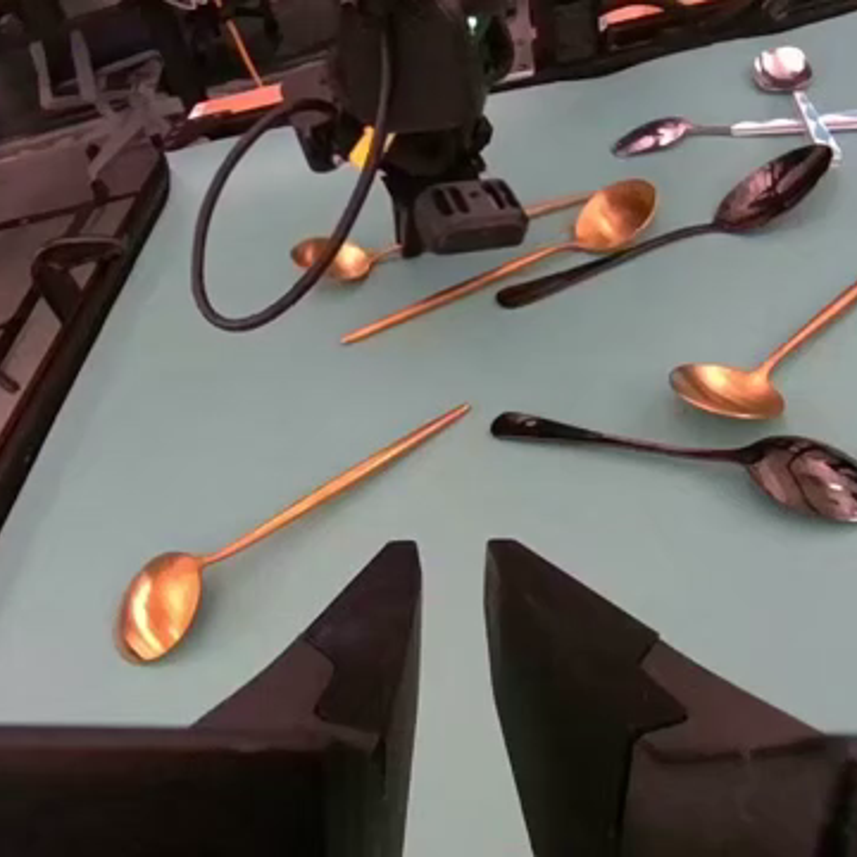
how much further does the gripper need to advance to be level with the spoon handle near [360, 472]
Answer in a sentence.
The spoon handle near [360, 472] is 0.257 m ahead.
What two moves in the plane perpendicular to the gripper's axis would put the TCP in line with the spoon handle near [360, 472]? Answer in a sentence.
Move 0.019 m left and 0.092 m down.
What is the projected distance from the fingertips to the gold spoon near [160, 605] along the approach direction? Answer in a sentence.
I'd say 0.205 m.
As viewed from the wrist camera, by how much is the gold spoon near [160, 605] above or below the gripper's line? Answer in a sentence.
Nudge it 0.136 m down.
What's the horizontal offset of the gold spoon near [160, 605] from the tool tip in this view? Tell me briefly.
Should be 0.109 m left.
